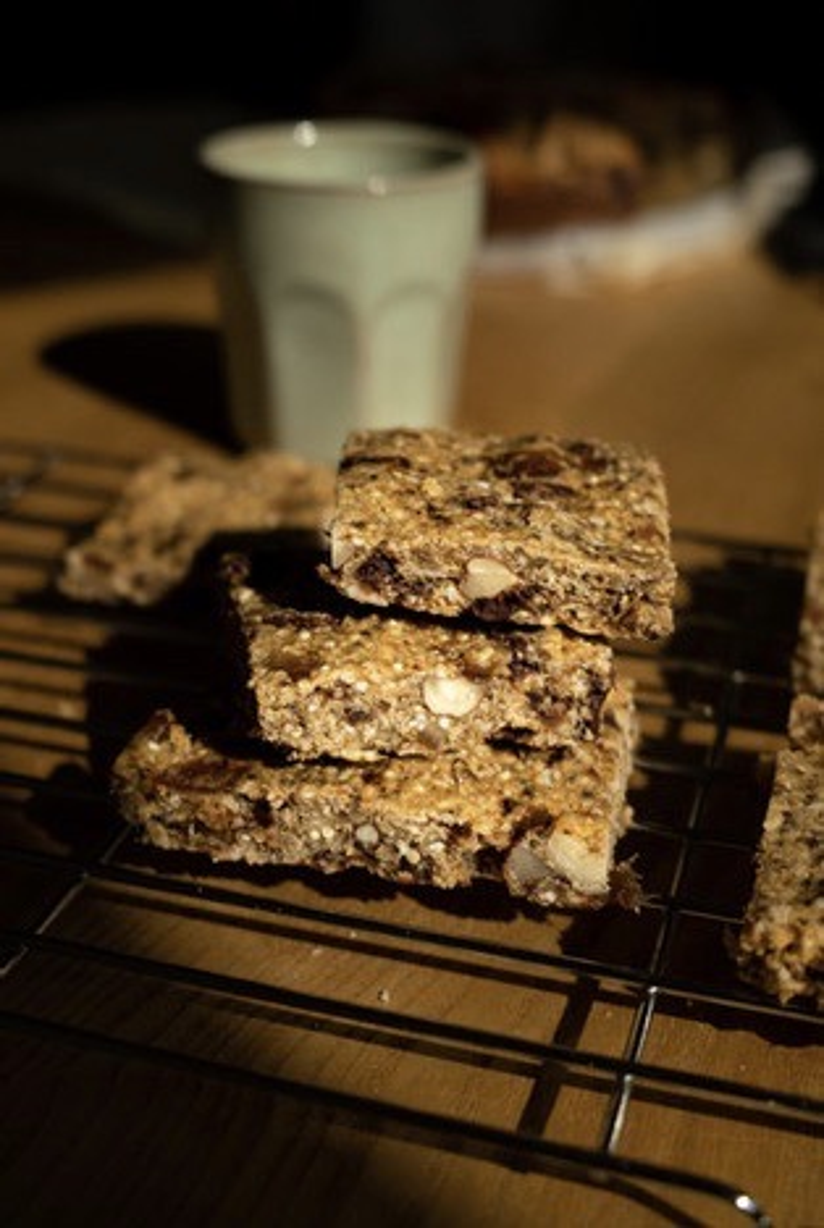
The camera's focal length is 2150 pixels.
Operator: How much greater is the camera distance to the point at (628, 271) than to the granola bar at (397, 812)?
Robot: Roughly 38.4 cm
Operator: What's the camera depth reading for the white ceramic mug at (342, 276)?
Robot: Roughly 55.8 cm
Operator: Depth to the point at (6, 686), please.
Robot: Roughly 46.9 cm
